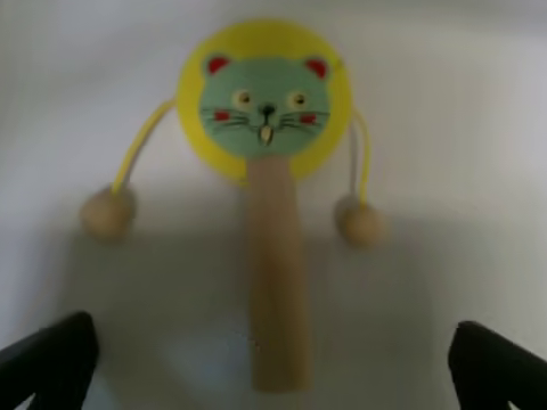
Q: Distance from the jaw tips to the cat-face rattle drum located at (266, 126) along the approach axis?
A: Along where the gripper points, the separation between its tips and the cat-face rattle drum located at (266, 126) is 3.1 cm.
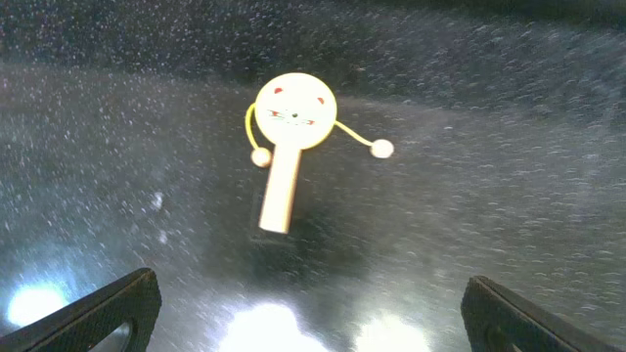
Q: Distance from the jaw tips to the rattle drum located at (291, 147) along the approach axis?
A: Along where the gripper points, the separation between its tips and the rattle drum located at (291, 147) is 10.8 cm.
